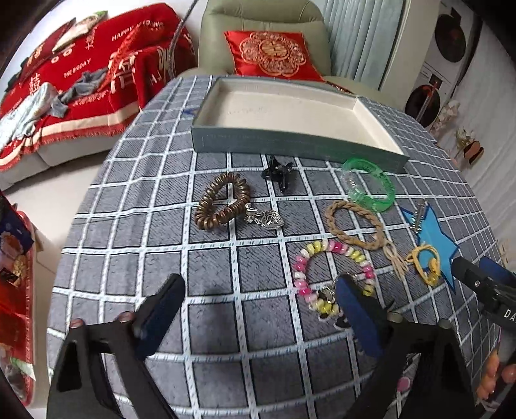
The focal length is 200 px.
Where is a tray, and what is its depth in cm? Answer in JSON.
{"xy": [257, 115], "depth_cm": 26.8}
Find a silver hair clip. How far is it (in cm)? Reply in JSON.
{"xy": [269, 219], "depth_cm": 17.0}
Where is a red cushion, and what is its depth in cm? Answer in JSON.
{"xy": [269, 54], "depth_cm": 65.3}
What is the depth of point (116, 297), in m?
0.12
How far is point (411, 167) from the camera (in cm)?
26.5
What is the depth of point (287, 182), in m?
0.19
